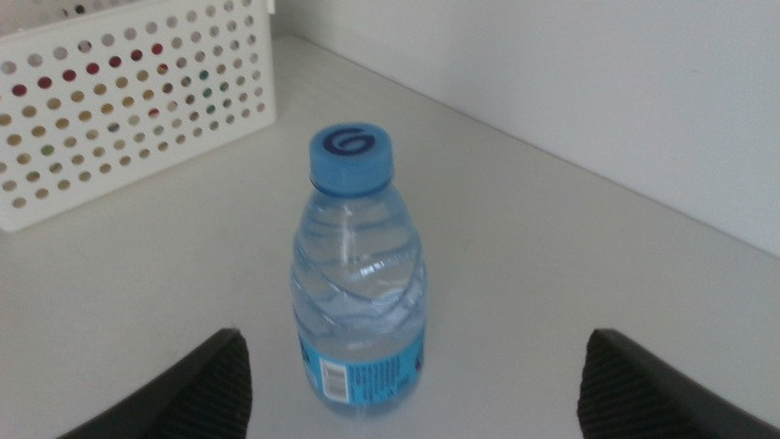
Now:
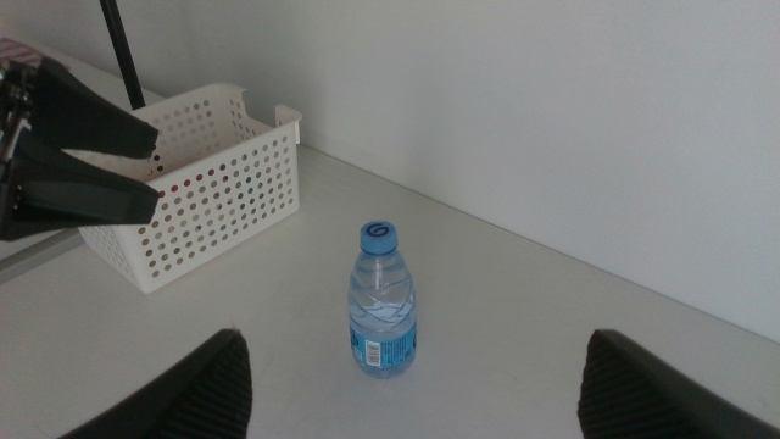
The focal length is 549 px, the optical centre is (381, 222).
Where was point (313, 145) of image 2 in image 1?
[314, 38]
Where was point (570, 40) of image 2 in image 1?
out of view
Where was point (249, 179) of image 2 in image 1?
[182, 62]
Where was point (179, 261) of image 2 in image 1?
[63, 185]
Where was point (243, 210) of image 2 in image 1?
[174, 112]
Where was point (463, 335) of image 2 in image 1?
[511, 347]
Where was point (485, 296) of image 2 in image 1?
[552, 279]
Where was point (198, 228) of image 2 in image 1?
[91, 134]
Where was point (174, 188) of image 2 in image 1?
[35, 59]
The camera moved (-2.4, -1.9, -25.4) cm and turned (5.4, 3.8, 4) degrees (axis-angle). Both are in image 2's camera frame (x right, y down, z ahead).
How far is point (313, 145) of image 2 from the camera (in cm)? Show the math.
Same point in image 1: (314, 38)
Lens distortion: small
Without the rotation = (314, 38) rotated by (-5.4, -3.8, -4) degrees = (268, 99)
Parallax in y = 99 - 145 = -46 px
Pixels from centre = 99 - 222 = -123 px
Depth = (focal length * move down - pixels from centre * move ahead) / parallax = (549 * (-1.9) - (-123) * (-25.4)) / (-46) = (-1043.1 - 3124.2) / (-46) = -4167.3 / (-46) = 90.6 cm
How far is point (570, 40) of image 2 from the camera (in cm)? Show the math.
Same point in image 1: out of view, so can't triangulate
Depth: about 55.5 cm
